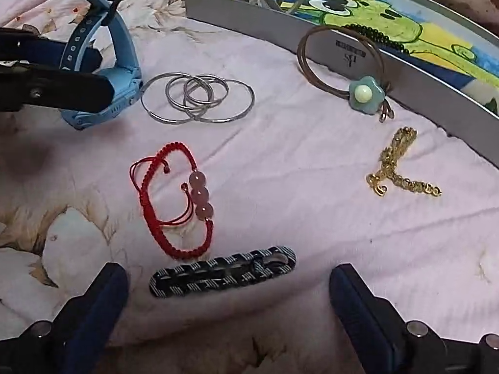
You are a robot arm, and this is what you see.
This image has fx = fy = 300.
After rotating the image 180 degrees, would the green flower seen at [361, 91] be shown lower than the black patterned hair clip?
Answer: yes
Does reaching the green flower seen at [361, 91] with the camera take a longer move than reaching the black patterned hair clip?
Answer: yes
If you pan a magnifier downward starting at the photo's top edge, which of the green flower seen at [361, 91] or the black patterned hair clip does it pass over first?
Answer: the green flower
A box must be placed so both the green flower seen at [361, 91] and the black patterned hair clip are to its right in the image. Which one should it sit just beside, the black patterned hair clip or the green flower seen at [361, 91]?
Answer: the black patterned hair clip
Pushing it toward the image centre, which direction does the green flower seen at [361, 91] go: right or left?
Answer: left
